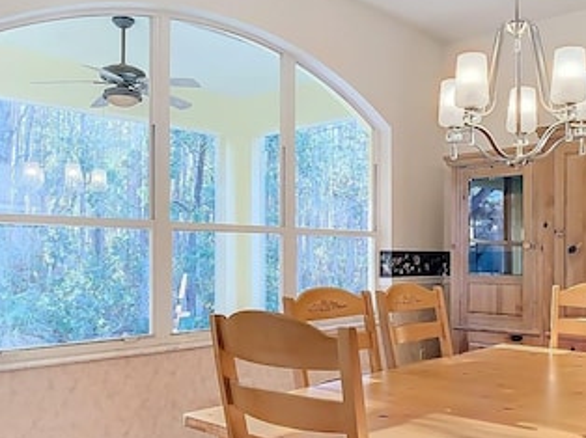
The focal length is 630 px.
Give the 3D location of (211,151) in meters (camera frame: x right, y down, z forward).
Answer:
(-0.44, -0.36, 3.58)

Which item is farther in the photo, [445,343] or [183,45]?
[183,45]

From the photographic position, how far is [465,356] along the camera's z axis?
2525 millimetres

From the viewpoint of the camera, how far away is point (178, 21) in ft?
11.3

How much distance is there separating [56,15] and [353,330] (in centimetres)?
245

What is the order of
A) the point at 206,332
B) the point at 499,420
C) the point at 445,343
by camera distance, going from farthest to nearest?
the point at 206,332, the point at 445,343, the point at 499,420

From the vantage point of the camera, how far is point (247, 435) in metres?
1.44

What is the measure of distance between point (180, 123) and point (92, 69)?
0.49 m

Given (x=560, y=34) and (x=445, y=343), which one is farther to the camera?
(x=560, y=34)

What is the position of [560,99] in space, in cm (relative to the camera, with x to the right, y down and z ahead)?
(88, -39, 201)

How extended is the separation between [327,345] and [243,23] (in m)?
2.77

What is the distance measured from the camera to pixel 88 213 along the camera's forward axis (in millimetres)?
3059

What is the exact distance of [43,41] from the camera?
3.03 metres

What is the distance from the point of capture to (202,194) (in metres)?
3.49

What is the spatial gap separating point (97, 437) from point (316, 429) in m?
2.00

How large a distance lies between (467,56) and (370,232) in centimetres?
236

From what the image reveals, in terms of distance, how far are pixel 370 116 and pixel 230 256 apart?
1.50m

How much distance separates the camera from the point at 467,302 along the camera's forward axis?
13.0ft

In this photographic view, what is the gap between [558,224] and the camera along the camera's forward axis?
357 cm

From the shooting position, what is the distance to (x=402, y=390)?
1949 millimetres

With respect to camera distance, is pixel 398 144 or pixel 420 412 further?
pixel 398 144

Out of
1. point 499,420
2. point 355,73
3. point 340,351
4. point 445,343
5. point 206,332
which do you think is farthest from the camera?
point 355,73

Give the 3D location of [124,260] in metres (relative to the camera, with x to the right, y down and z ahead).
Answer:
(-0.81, 0.21, 3.16)
